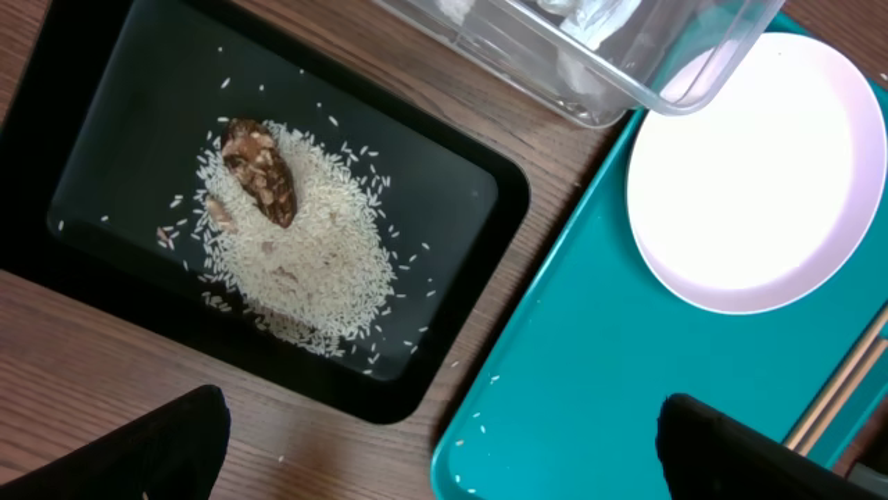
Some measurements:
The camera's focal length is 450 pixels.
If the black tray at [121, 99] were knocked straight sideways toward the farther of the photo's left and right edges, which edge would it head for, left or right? Right
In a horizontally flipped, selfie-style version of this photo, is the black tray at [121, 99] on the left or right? Right
